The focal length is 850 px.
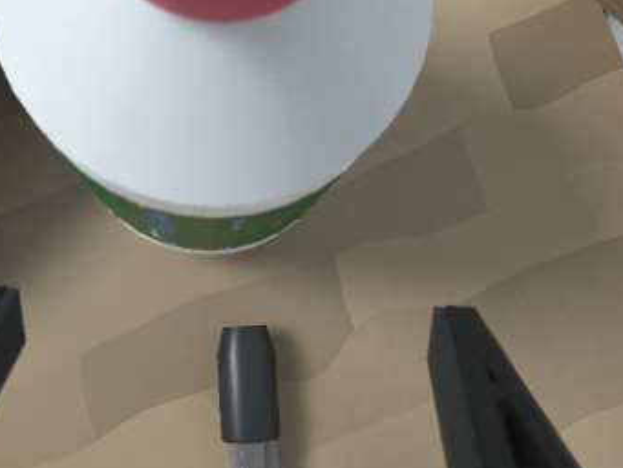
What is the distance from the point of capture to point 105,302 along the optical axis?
0.20 meters

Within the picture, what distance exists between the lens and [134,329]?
20.2 cm

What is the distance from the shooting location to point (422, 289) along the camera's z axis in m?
0.21

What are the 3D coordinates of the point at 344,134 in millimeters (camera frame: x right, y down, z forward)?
(4, -14, 116)

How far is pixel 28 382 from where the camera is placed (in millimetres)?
197

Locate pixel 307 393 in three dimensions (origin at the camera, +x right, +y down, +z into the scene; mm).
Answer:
(-1, 38, 205)

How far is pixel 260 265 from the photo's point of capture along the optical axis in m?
0.21

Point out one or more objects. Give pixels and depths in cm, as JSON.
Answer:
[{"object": "plug", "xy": [249, 417], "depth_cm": 19.1}, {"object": "bottle", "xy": [209, 33], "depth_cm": 9.6}]

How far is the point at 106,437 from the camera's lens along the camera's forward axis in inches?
7.81

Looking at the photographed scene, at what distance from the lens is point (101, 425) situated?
198mm

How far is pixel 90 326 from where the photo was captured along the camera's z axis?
200mm
